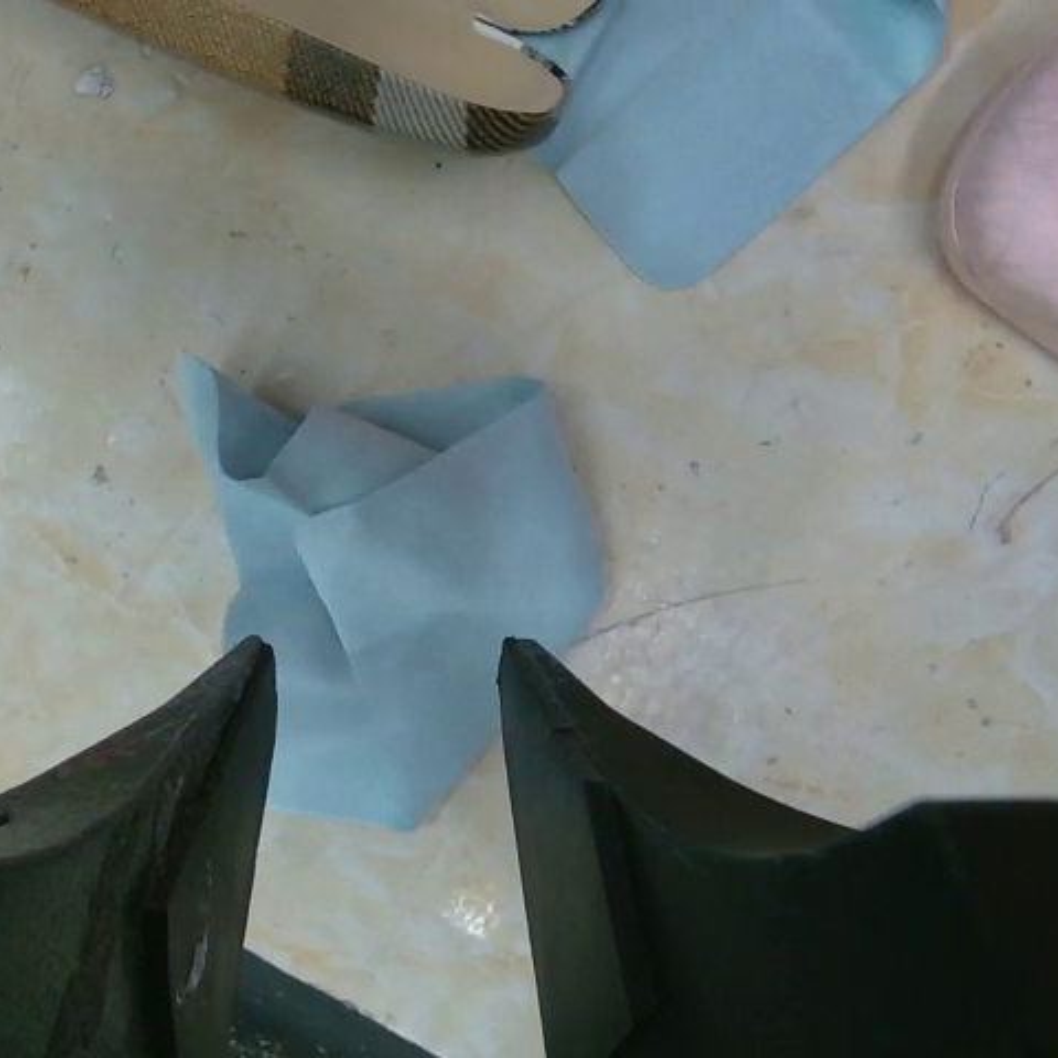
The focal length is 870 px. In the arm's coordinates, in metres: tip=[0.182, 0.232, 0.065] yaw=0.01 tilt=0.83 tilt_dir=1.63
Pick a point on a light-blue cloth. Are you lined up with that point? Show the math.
Light-blue cloth: pixel (411, 530)
Where the gripper would land if lowered vertically: (404, 621)
Offset right in the picture ≈ 0.002 m
Offset up in the picture ≈ 0.021 m
Picture right, in the arm's axes = (cos(yaw), sin(yaw)) = (cos(0.01), sin(0.01)) = (1.000, 0.010)
Picture up, in the arm's axes = (-sin(yaw), cos(yaw)) = (-0.010, 1.000)
Move = offset right * picture right + offset up * picture up = 0.002 * (1.000, 0.010) + 0.021 * (-0.010, 1.000) = (0.002, 0.021) m
Goal = tip + move = (0.182, 0.232) + (0.002, 0.021) = (0.184, 0.253) m
Length of the move = sqrt(0.002^2 + 0.021^2) = 0.021 m
Lined up (within 0.02 m)? 0.021 >= 0.02, so no
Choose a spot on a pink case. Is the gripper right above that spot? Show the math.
Pink case: pixel (1028, 214)
Where the gripper would land if lowered vertically: (404, 621)
Offset right in the picture ≈ 0.121 m
Offset up in the picture ≈ 0.083 m
Picture right, in the arm's axes = (cos(yaw), sin(yaw)) = (cos(0.01), sin(0.01)) = (1.000, 0.010)
Picture up, in the arm's axes = (-sin(yaw), cos(yaw)) = (-0.010, 1.000)
Move = offset right * picture right + offset up * picture up = 0.121 * (1.000, 0.010) + 0.083 * (-0.010, 1.000) = (0.120, 0.084) m
Goal = tip + move = (0.182, 0.232) + (0.120, 0.084) = (0.302, 0.316) m
Length of the move = sqrt(0.120^2 + 0.084^2) = 0.146 m
Lined up (within 0.02 m)? 0.146 >= 0.02, so no
